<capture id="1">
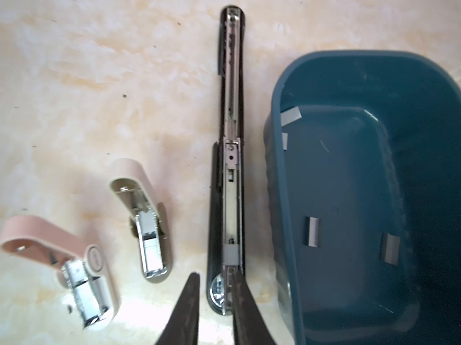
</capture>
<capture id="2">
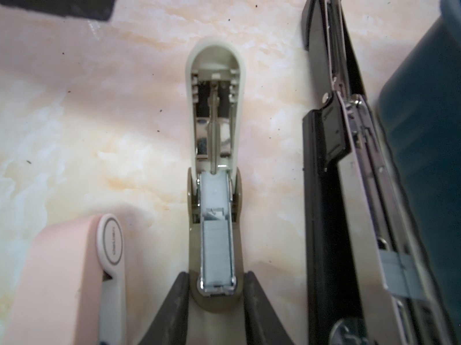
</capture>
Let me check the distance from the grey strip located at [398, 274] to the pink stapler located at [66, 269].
127 mm
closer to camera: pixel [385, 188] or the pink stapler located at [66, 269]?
the pink stapler located at [66, 269]
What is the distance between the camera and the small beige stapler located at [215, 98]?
76 mm
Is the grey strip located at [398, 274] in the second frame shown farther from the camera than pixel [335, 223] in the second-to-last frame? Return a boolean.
false
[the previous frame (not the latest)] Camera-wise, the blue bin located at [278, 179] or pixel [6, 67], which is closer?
the blue bin located at [278, 179]
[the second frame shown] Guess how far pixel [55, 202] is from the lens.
105 mm
